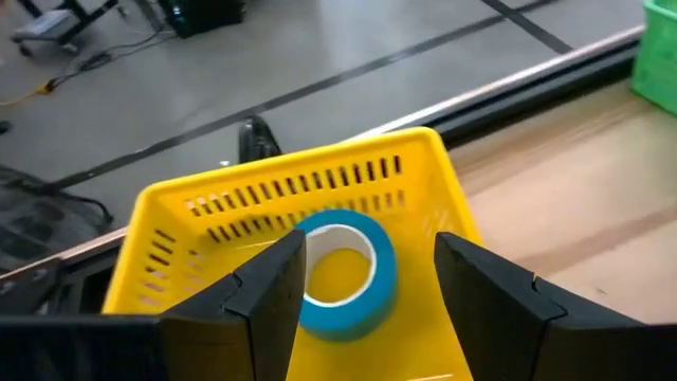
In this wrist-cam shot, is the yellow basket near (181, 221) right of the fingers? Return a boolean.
False
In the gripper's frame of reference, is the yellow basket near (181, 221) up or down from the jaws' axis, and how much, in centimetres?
In the gripper's own frame, the vertical correction needed to align with the yellow basket near (181, 221) is 3 centimetres down.
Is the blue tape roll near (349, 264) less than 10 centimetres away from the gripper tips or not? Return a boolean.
True
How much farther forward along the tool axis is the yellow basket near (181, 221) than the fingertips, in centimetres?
8 centimetres along the approach axis.
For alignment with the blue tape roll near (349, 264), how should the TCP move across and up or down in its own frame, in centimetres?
Move 1 centimetre to the left and 5 centimetres down.
